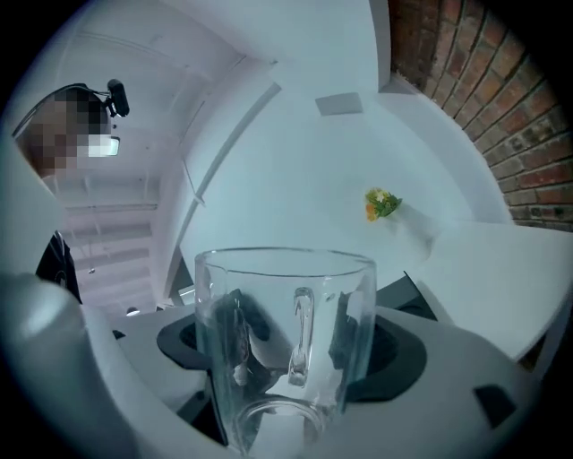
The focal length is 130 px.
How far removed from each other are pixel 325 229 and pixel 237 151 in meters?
0.90

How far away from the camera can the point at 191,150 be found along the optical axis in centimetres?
124.6

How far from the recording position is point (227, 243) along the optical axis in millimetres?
1068

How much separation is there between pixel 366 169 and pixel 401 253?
423mm

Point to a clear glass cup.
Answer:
(286, 346)

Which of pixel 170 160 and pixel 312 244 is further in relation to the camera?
pixel 170 160

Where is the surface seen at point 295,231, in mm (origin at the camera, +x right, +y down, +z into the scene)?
(54, 4, 761)

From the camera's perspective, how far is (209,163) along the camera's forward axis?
1059 millimetres

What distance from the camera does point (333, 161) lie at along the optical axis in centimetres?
62.6

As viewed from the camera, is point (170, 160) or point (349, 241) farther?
point (170, 160)

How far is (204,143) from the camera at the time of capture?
1100mm

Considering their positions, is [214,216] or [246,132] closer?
[246,132]

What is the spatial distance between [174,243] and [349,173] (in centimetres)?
230.3

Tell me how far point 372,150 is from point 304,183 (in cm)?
38.5

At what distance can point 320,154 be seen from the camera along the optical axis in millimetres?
653

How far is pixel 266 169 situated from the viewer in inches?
32.56

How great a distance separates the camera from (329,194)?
2.142 feet

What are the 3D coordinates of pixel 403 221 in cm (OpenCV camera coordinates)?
(52.7, -4.2, 49.7)
